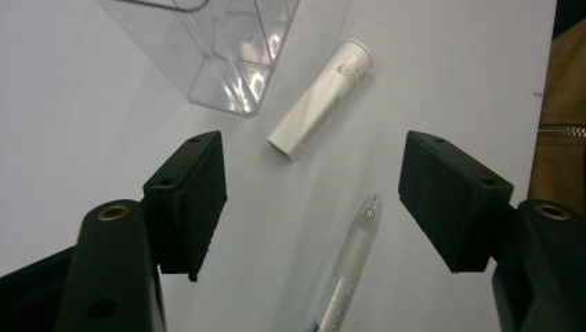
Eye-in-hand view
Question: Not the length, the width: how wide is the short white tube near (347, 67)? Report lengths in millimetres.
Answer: 19

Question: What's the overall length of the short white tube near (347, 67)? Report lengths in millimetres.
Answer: 88

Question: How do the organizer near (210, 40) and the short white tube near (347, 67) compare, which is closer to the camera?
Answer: organizer

